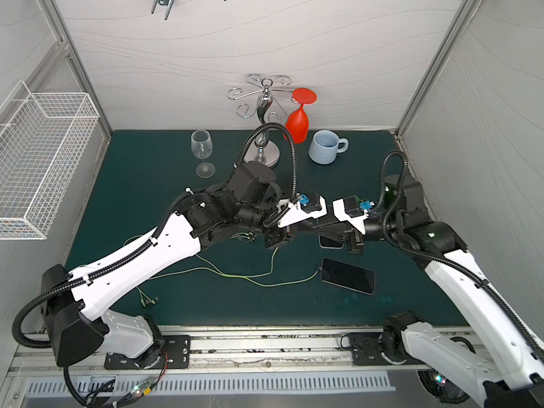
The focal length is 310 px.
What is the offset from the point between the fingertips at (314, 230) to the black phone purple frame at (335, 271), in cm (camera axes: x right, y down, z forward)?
11.3, 16.9, 23.0
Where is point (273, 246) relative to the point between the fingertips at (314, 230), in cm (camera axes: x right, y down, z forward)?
-9.0, 1.7, -5.9
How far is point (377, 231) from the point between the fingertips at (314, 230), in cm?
12.3
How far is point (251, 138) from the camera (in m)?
0.498
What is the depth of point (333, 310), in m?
0.836
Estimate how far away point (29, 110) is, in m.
0.764
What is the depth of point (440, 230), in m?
0.537
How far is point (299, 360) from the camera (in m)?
0.743
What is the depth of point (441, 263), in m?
0.496
